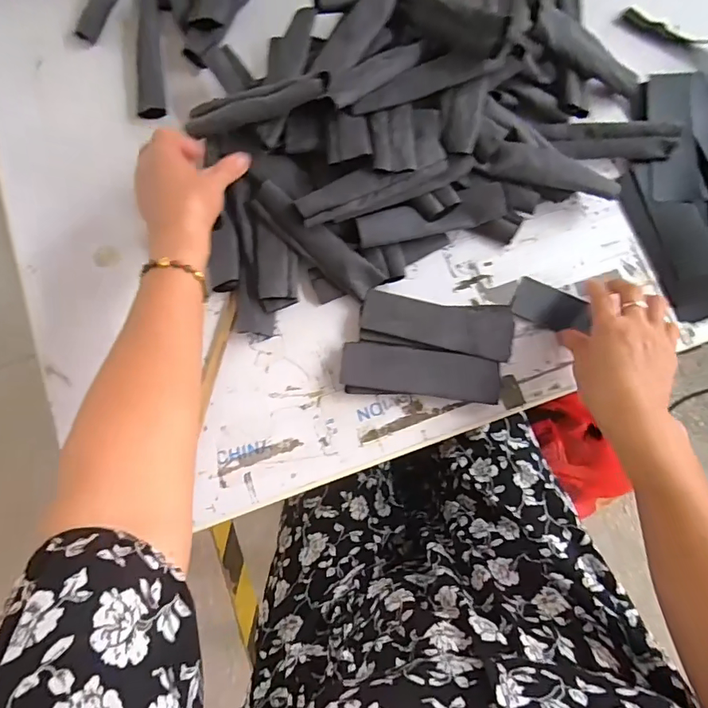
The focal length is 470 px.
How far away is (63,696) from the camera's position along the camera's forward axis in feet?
0.59

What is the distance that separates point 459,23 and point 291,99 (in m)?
0.17

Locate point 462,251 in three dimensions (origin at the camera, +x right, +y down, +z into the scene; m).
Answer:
(0.115, -0.108, 0.503)

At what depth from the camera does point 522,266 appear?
503 mm

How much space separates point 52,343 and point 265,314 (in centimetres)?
22.5

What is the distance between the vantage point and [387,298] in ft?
1.56

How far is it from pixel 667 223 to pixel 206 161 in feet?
1.59

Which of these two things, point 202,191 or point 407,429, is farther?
point 407,429

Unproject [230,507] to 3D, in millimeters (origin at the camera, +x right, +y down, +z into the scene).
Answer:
(-118, 147, 453)

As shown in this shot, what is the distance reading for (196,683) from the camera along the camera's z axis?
0.23 metres

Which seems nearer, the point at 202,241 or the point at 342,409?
the point at 202,241

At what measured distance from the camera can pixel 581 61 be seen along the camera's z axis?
19.79 inches

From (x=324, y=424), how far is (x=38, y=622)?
29.0cm

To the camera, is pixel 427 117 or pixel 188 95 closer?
pixel 427 117

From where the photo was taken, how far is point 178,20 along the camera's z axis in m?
0.55

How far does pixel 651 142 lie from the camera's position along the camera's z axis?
1.629 feet

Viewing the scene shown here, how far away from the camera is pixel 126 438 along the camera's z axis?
0.29 m

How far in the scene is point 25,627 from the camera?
0.20 m

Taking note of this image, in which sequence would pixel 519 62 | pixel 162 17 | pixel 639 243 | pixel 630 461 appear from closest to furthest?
pixel 630 461 < pixel 519 62 < pixel 639 243 < pixel 162 17

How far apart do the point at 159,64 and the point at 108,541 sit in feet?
1.76

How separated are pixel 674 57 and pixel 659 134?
141 mm

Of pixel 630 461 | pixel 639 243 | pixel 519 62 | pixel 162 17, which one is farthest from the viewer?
pixel 162 17

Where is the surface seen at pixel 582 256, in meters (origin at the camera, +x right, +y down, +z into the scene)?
(0.243, -0.104, 0.504)
